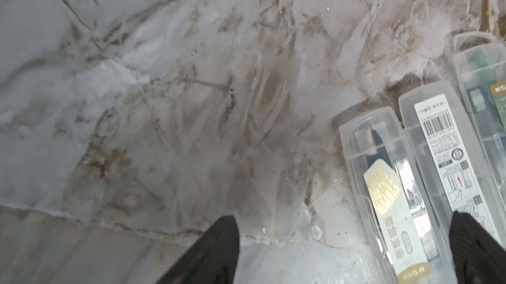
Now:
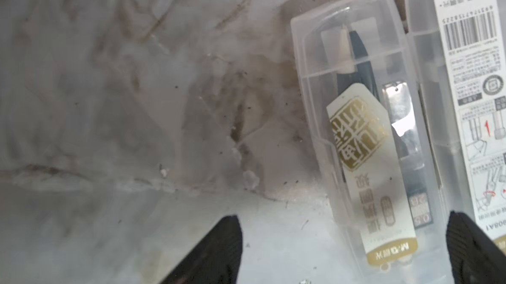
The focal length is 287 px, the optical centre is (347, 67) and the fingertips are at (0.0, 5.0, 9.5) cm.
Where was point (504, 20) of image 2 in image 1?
[456, 116]
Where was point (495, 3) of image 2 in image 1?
[448, 108]
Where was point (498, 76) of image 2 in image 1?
[459, 148]
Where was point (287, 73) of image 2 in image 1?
[336, 159]
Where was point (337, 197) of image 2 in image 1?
[374, 238]
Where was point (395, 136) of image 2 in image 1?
[405, 191]
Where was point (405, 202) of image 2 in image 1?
[417, 236]
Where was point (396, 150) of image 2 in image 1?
[406, 200]
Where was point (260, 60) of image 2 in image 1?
[321, 152]
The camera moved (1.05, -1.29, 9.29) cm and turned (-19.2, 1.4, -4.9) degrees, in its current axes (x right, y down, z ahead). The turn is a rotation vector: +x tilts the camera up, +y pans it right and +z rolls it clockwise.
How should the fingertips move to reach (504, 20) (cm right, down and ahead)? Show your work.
Same point in image 1: (456, 116)
Lens distortion: small
Without the rotation = (456, 116) rotated by (19.2, -1.4, 4.9) degrees = (447, 28)
Parallax in x = 447 - 504 = -57 px
Pixels from centre = 447 - 347 = 100 px
Depth = (focal length * move right - pixels from centre * move ahead) / parallax = (287 * 1.05 - 100 * 9.29) / (-57) = (301.35 - 929) / (-57) = -627.65 / (-57) = 11.0 cm
Right of the camera = (x - centre x) * depth / focal length = (504 - 347) * 11.0 / 287 = 6.0 cm
Down from the camera = (y - centre y) * depth / focal length = (20 - 67) * 11.0 / 287 = -1.8 cm
Offset = (right, down, depth) - fingertips = (6.0, -1.8, 11.0) - (0.0, 5.0, 9.5) = (6.0, -6.8, 1.5) cm
Is that point where the fingertips would close? no
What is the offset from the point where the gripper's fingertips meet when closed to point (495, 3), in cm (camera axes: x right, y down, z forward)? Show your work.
Same point in image 1: (448, 108)
Lens distortion: small
Without the rotation = (448, 108) rotated by (19.2, -1.4, 4.9) degrees = (441, 19)
Parallax in x = 441 - 495 = -54 px
Pixels from centre = 441 - 347 = 94 px
Depth = (focal length * move right - pixels from centre * move ahead) / parallax = (287 * 1.05 - 94 * 9.29) / (-54) = (301.35 - 873.26) / (-54) = -571.91 / (-54) = 10.6 cm
Right of the camera: about 5.5 cm
Down from the camera: about -2.2 cm
Offset = (right, down, depth) - fingertips = (5.5, -2.2, 10.6) - (0.0, 5.0, 9.5) = (5.5, -7.2, 1.1) cm
Is that point where the fingertips would close? no
